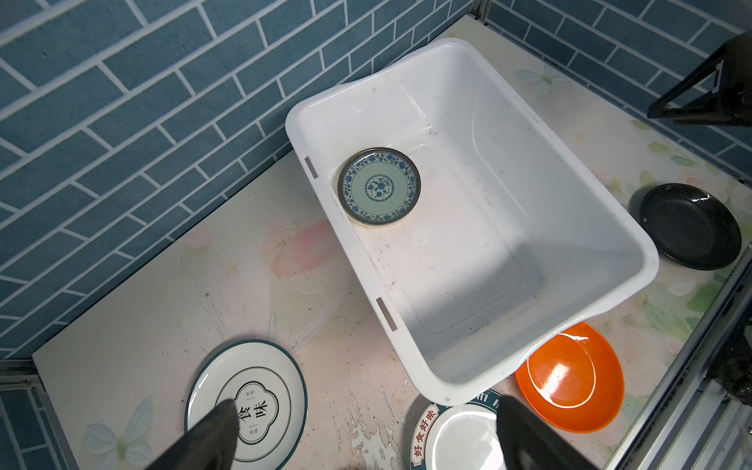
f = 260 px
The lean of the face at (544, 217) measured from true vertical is 1°.
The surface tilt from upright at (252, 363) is 78°.
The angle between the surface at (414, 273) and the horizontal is 0°.
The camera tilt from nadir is 24°.
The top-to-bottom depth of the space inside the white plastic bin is 0.14 m.
